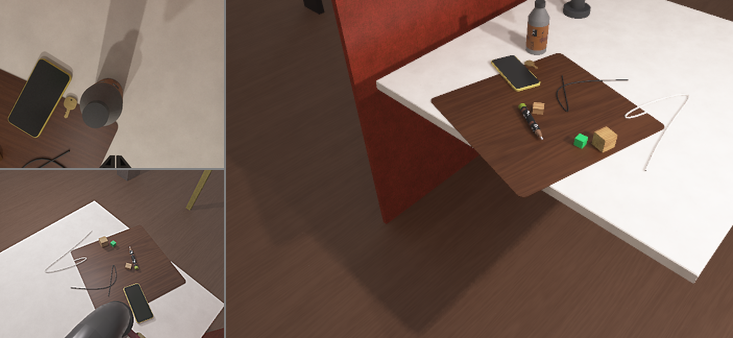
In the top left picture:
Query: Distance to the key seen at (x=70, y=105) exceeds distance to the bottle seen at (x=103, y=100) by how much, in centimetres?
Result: ~13.5 cm.
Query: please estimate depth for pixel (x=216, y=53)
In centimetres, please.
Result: ~30.0 cm.
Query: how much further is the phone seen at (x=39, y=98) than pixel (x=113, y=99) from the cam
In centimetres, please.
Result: ~12.2 cm.
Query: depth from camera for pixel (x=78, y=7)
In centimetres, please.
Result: ~30.9 cm.
